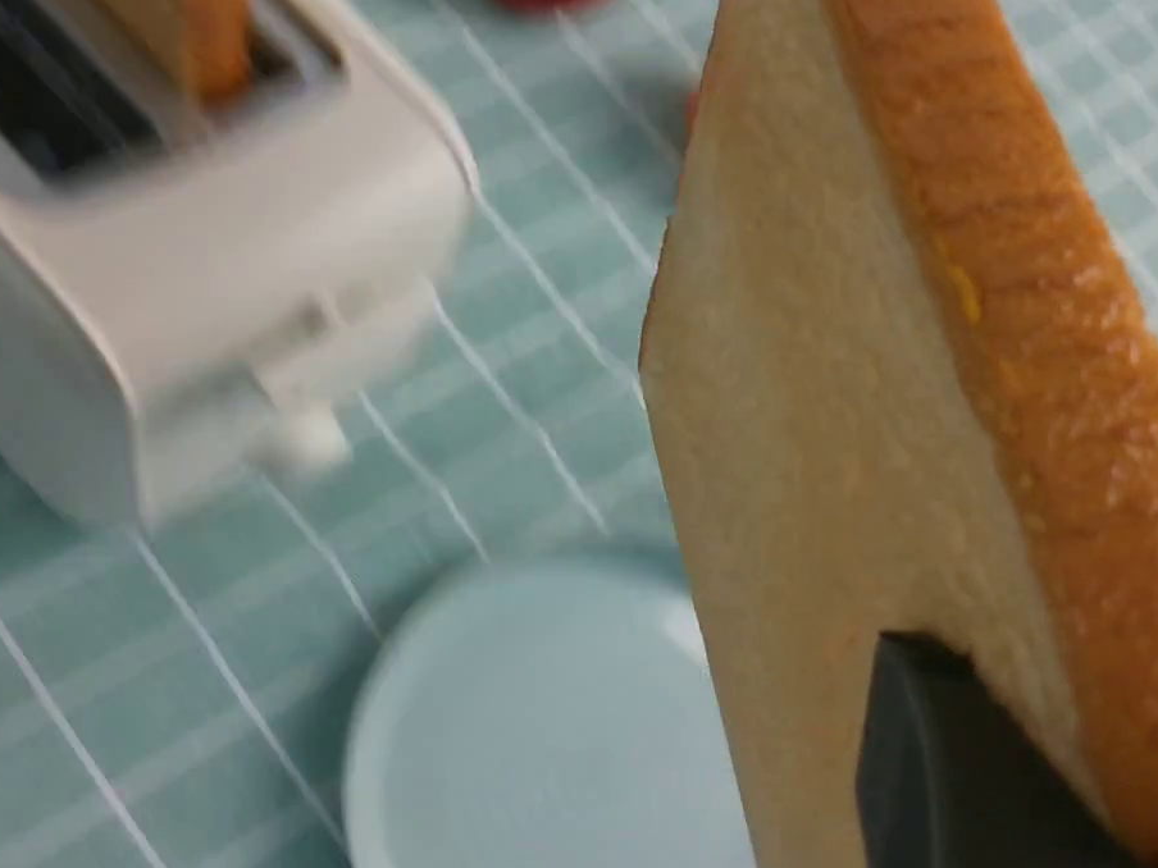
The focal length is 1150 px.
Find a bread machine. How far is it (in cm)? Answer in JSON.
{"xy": [145, 264], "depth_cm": 25.4}
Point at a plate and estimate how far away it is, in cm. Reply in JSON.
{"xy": [538, 750], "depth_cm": 40.7}
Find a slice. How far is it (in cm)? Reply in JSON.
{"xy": [942, 471], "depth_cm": 10.2}
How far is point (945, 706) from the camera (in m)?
0.099
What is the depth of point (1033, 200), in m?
0.100
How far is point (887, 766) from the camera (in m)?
0.107
